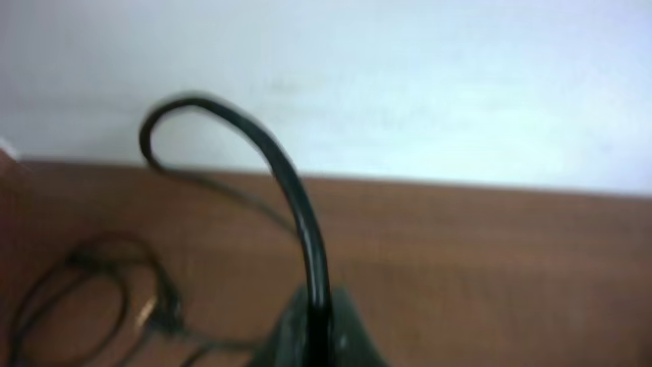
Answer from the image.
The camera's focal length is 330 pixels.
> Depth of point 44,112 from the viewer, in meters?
0.523 meters or so.
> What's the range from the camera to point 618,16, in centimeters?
Roughly 33.8 centimeters.
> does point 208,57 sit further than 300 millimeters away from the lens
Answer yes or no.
Yes.
